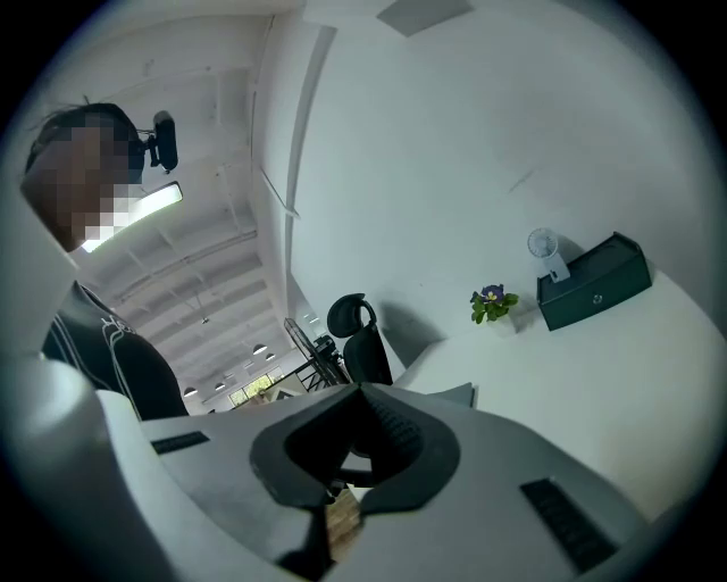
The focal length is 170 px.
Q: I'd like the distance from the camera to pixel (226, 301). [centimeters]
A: About 339.2 cm from the camera.
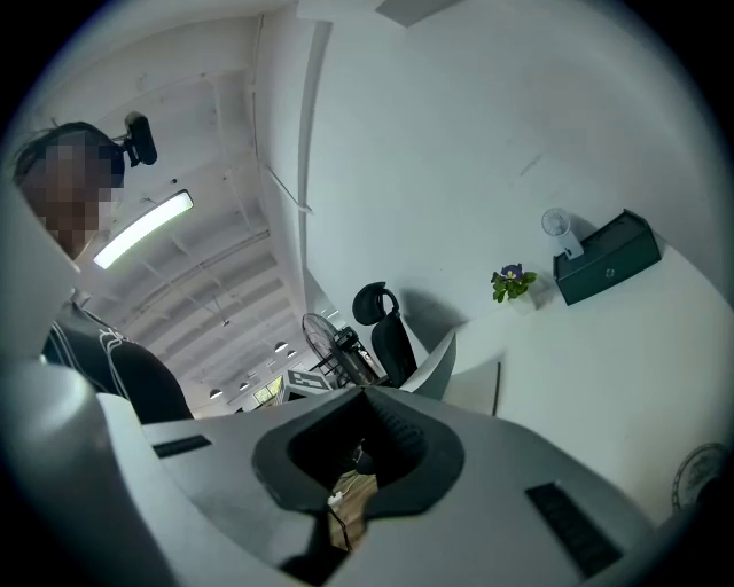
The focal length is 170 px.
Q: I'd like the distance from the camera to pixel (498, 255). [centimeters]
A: About 45.3 cm from the camera.
